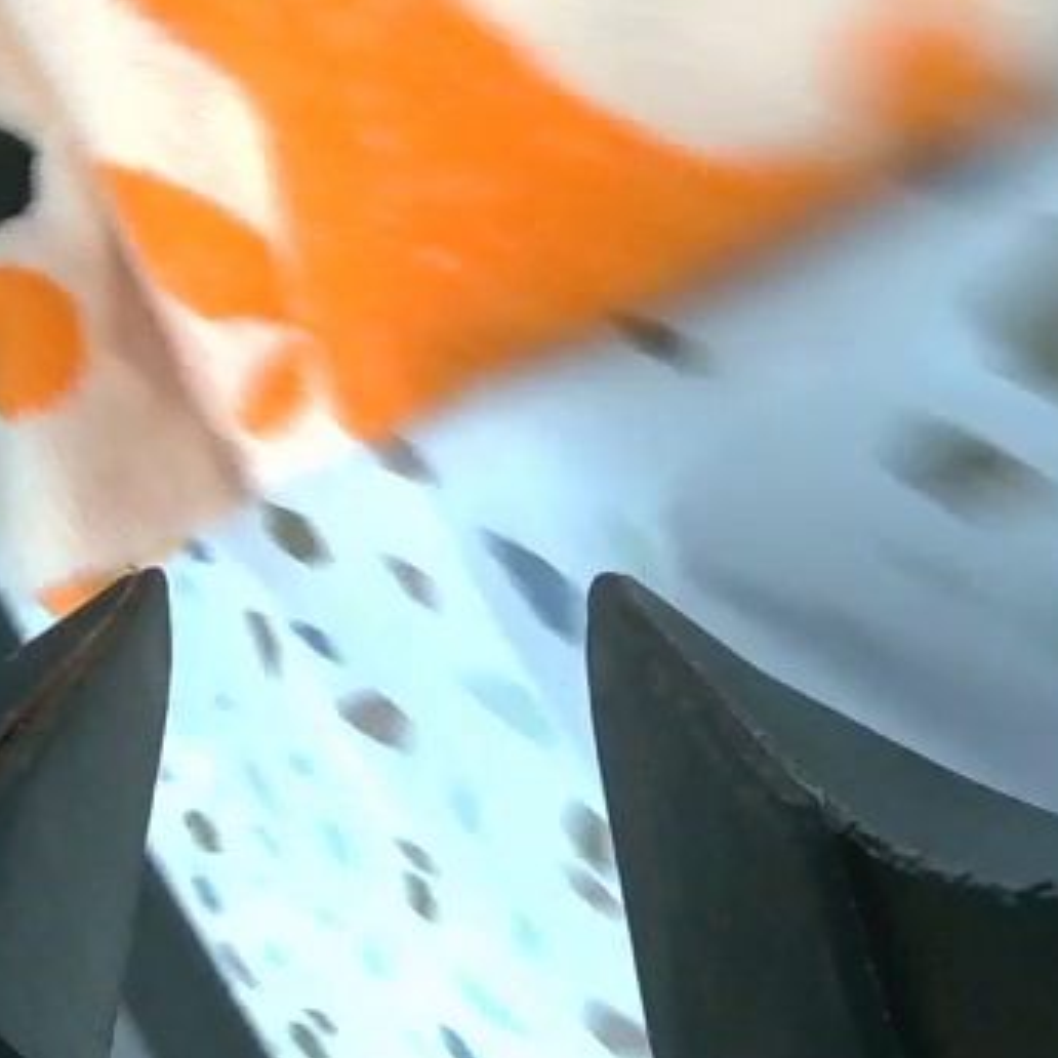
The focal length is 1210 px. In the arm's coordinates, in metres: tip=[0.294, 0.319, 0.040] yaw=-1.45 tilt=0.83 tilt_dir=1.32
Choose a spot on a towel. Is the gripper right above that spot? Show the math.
Towel: at (419, 38)
Going straight down, the gripper lands at: (549, 491)
Offset right in the picture: about -0.018 m
Offset up in the picture: about 0.060 m
Picture right, in the arm's axes = (cos(yaw), sin(yaw)) = (cos(-1.45), sin(-1.45)) = (0.121, -0.993)
Picture up, in the arm's axes = (-sin(yaw), cos(yaw)) = (0.993, 0.121)
Move = offset right * picture right + offset up * picture up = -0.018 * (0.121, -0.993) + 0.060 * (0.993, 0.121) = (0.057, 0.025) m
New position = tip + move = (0.294, 0.319) + (0.057, 0.025) = (0.351, 0.344) m
Length of the move = sqrt(0.057^2 + 0.025^2) = 0.062 m
Lined up (within 0.02 m)? 0.062 >= 0.02, so no
